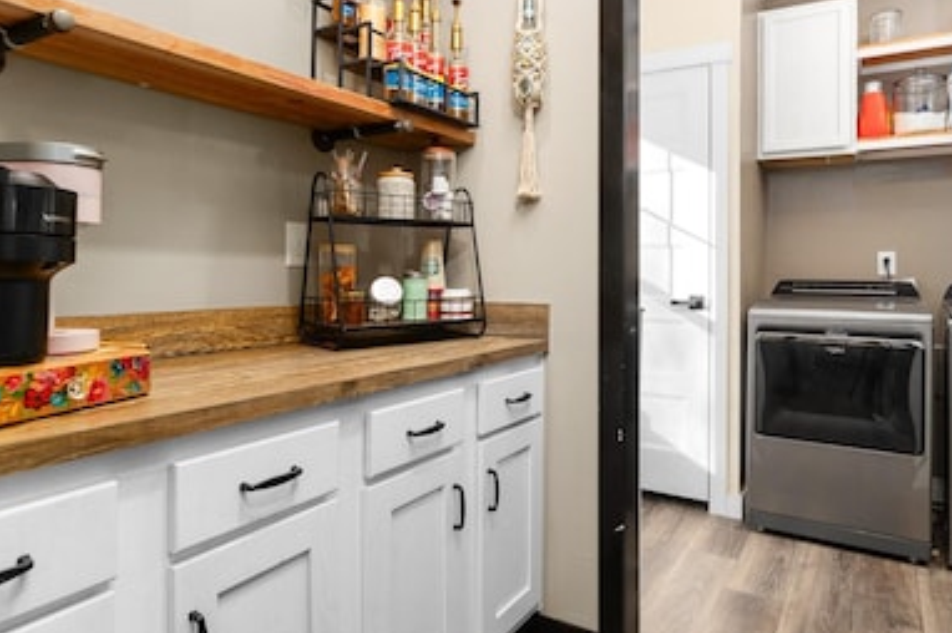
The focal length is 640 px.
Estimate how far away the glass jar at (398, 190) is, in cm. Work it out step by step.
Edges: (396, 166), (396, 219)
Actual size ~ 15.1 cm
Size in the image = 219 - 166 = 53 px
Depth = focal length * actual size / size in the image = 640 * 15.1 / 53 = 182.3 cm
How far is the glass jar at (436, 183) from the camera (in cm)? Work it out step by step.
Edges: (438, 146), (438, 220)
Actual size ~ 22.7 cm
Size in the image = 220 - 146 = 74 px
Depth = focal length * actual size / size in the image = 640 * 22.7 / 74 = 196.3 cm
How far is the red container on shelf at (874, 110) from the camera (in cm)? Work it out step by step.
Edges: (874, 80), (874, 139)
Actual size ~ 29.7 cm
Size in the image = 139 - 80 = 59 px
Depth = focal length * actual size / size in the image = 640 * 29.7 / 59 = 322.2 cm
